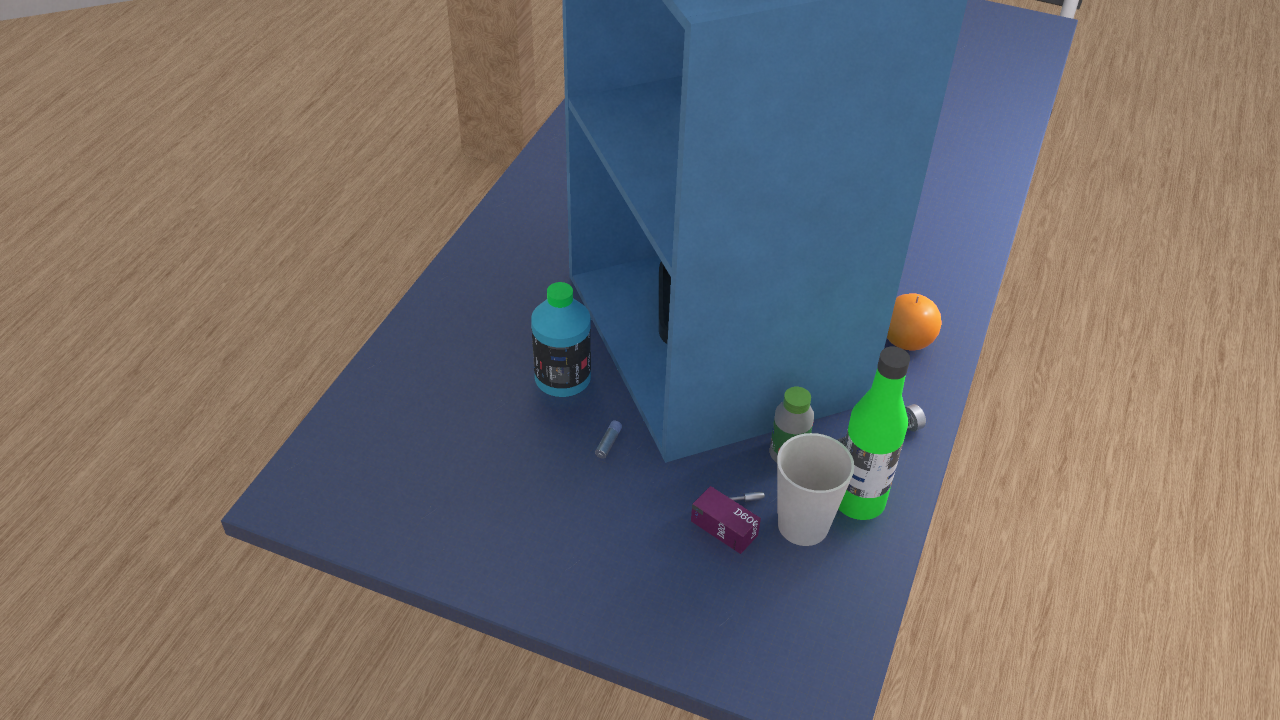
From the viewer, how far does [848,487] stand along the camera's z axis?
1317 mm

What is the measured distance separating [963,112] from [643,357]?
2.518 feet

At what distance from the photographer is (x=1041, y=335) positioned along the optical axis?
2.739 meters

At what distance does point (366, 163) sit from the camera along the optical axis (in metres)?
3.133

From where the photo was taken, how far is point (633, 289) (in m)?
1.584

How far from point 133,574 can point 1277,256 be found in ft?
8.865

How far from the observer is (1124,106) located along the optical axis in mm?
3400

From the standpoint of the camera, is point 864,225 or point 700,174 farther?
point 864,225

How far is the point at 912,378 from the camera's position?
4.917 feet

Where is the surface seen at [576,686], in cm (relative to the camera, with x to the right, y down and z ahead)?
(-11.1, 57.2, 209.5)

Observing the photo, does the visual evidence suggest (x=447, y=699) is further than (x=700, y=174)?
Yes

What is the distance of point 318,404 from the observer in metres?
1.446

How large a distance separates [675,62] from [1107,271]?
1.841 metres

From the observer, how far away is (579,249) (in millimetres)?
1573

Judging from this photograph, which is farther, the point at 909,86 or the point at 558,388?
the point at 558,388

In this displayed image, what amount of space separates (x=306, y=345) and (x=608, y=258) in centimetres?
127.4

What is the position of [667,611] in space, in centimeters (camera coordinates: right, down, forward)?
(2.9, 26.4, 125.5)
